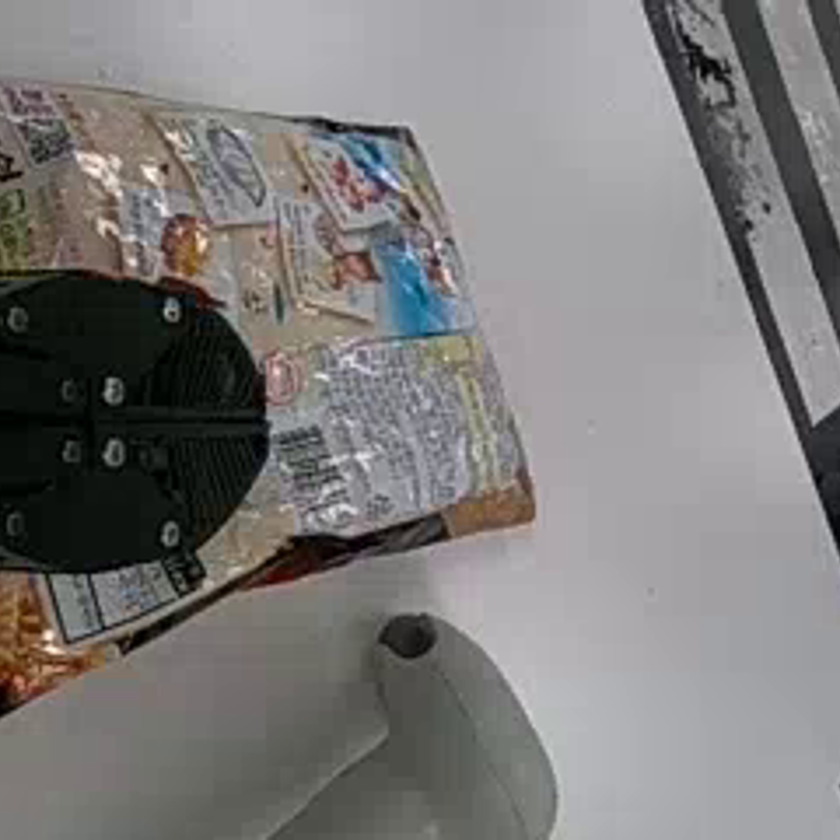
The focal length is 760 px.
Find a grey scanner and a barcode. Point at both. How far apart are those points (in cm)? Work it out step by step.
Grey scanner: at (456, 782), depth ≈ 19.3 cm
Barcode: at (313, 474), depth ≈ 21.7 cm
Gap across the image ≈ 8.8 cm
Depth gap = 21.7 − 19.3 = 2.4 cm
Distance = √(gap across the image² + depth gap²) = √(8.8² + 2.4²) = 9.1 cm
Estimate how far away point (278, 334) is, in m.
0.219
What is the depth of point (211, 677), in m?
0.230
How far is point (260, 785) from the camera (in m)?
0.233
